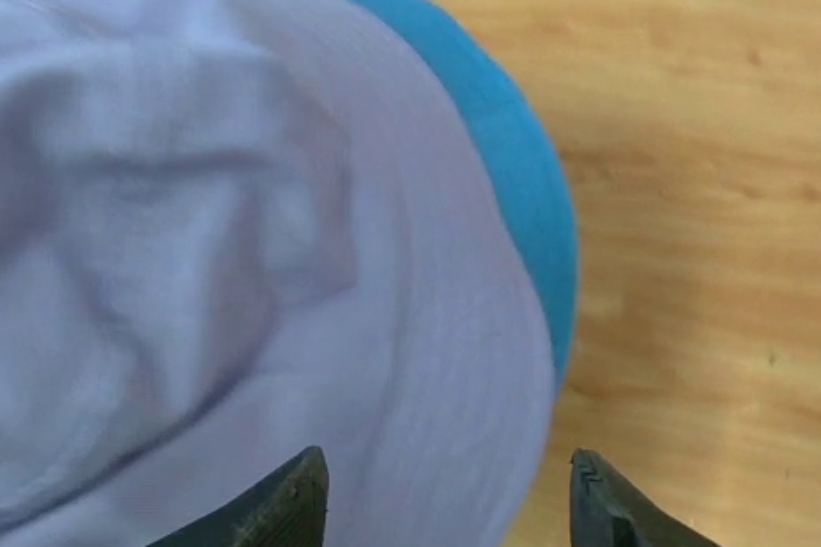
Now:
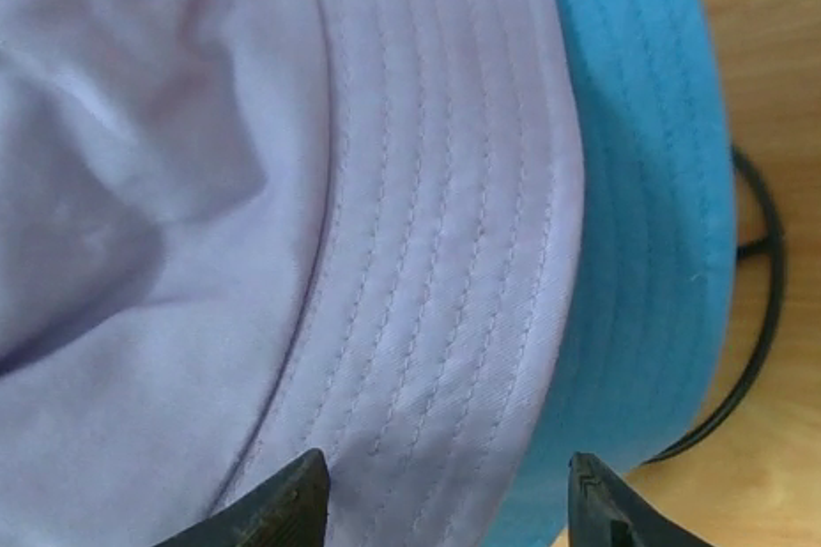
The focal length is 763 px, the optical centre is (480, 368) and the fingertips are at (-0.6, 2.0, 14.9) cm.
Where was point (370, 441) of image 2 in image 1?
[432, 482]
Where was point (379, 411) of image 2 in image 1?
[440, 456]
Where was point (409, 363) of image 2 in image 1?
[461, 423]
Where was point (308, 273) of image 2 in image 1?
[393, 352]
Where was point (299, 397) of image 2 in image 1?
[390, 445]
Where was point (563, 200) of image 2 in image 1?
[535, 317]
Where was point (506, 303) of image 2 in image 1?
[516, 382]
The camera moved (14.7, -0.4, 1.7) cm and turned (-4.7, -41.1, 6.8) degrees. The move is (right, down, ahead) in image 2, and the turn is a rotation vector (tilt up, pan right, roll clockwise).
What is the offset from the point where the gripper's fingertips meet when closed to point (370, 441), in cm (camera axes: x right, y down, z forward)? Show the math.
Match in image 1: (432, 482)
Lens distortion: small
Corrected for the turn = (432, 482) rotated by (4.7, 41.1, -6.8) degrees = (1077, 404)
Shift in x = 1077 − 370 = 707 px
Pixels from centre = 1077 − 480 = 597 px
Depth = (focal length × move right − pixels from centre × move ahead) / shift = (763 × 14.7 − 597 × 1.7) / 707 = (11216.1 − 1014.9) / 707 = 10201.2 / 707 = 14.4 cm
Right of the camera = (x − centre x) × depth / focal length = (370 − 480) × 14.4 / 763 = -2.1 cm
Down from the camera = (y − centre y) × depth / focal length = (441 − 368) × 14.4 / 763 = 1.4 cm
From the fingertips = (right, down, depth) − fingertips = (-2.1, 1.4, 14.4) − (-0.6, 2.0, 14.9) = (-1.5, -0.6, -0.5) cm
Between the fingers? yes
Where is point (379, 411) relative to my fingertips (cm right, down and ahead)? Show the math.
Match in image 1: (440, 456)
Lens distortion: small
Corrected for the turn = (440, 456) rotated by (4.7, 41.1, -6.8) degrees = (1086, 371)
Shift in x = 1086 − 379 = 707 px
Pixels from centre = 1086 − 480 = 606 px
Depth = (focal length × move right − pixels from centre × move ahead) / shift = (763 × 14.7 − 606 × 1.7) / 707 = (11216.1 − 1030.2) / 707 = 10185.9 / 707 = 14.4 cm
Right of the camera = (x − centre x) × depth / focal length = (379 − 480) × 14.4 / 763 = -1.9 cm
Down from the camera = (y − centre y) × depth / focal length = (411 − 368) × 14.4 / 763 = 0.8 cm
From the fingertips = (right, down, depth) − fingertips = (-1.9, 0.8, 14.4) − (-0.6, 2.0, 14.9) = (-1.3, -1.2, -0.5) cm
Between the fingers? maybe
